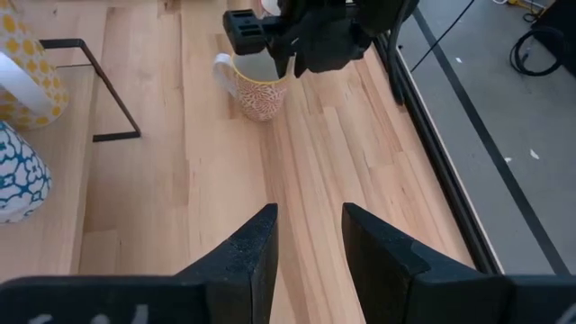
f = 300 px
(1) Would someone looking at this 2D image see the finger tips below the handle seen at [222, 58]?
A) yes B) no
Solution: A) yes
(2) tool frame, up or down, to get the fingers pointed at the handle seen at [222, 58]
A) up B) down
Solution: A) up
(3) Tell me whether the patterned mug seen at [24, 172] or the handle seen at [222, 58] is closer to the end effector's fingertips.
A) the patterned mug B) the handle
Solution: A) the patterned mug
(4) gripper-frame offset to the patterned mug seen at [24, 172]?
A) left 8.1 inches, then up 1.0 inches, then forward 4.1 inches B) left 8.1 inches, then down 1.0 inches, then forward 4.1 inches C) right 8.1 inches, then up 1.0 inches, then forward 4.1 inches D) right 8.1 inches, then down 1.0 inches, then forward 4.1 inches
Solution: B) left 8.1 inches, then down 1.0 inches, then forward 4.1 inches
